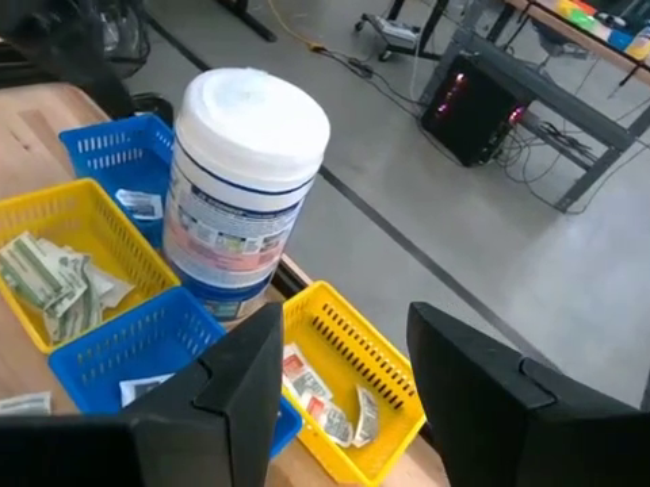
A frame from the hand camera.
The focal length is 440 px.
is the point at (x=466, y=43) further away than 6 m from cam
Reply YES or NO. NO
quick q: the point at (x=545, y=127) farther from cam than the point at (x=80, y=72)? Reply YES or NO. YES
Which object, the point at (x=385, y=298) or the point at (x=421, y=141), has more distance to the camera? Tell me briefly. the point at (x=421, y=141)
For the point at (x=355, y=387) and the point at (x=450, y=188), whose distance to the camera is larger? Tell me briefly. The point at (x=450, y=188), I'd say.
